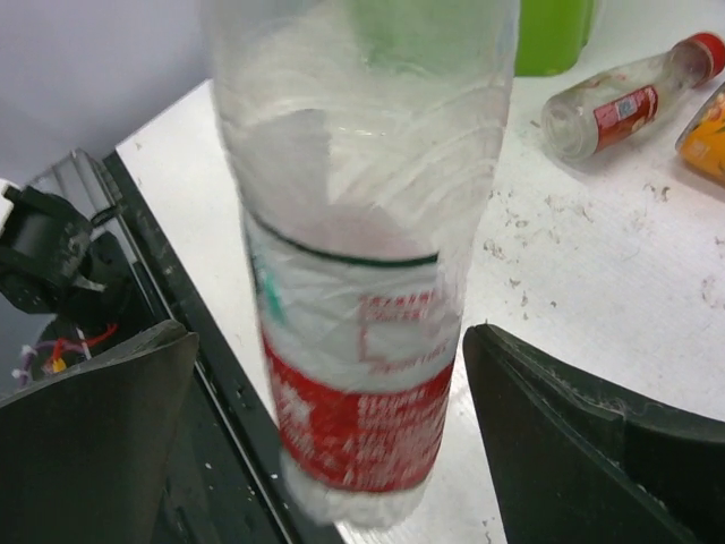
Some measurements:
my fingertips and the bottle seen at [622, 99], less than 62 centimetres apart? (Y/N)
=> Y
